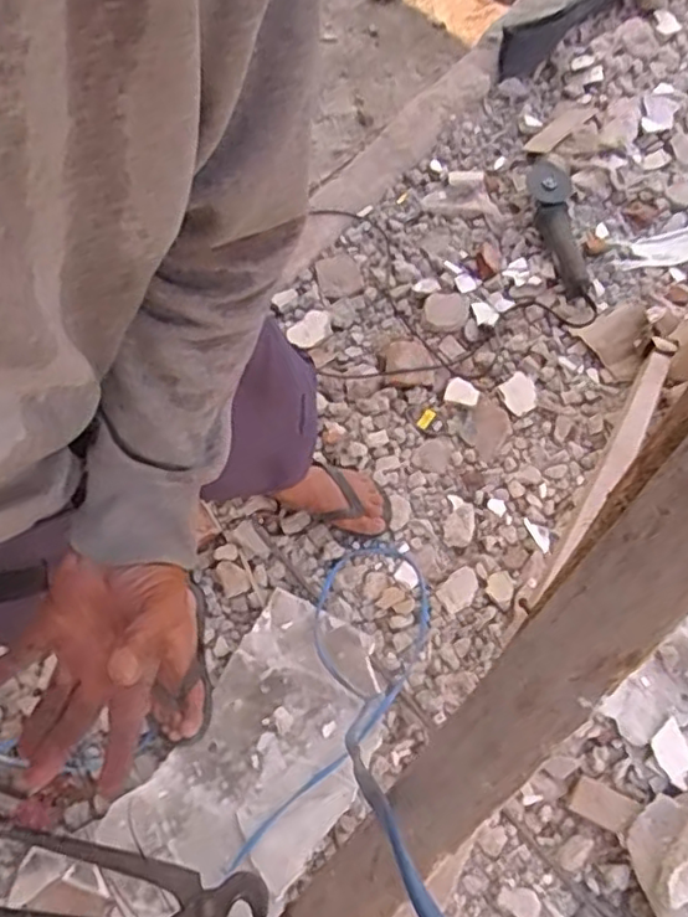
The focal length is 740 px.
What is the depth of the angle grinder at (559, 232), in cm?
151.8
